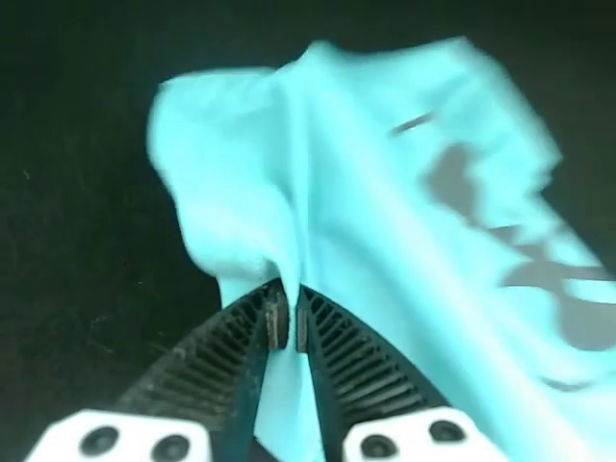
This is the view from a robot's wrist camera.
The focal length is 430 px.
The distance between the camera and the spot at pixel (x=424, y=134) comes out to 17.1 centimeters.
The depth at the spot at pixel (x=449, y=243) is 17.2 centimeters.
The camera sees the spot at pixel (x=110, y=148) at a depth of 18.1 centimeters.
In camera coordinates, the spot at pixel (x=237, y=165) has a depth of 16.5 centimeters.
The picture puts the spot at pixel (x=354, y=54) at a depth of 17.3 centimeters.
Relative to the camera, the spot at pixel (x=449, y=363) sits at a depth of 16.9 centimeters.
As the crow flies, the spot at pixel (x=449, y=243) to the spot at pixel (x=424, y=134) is 4.4 centimeters.
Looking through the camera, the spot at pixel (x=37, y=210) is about 18.6 centimeters away.
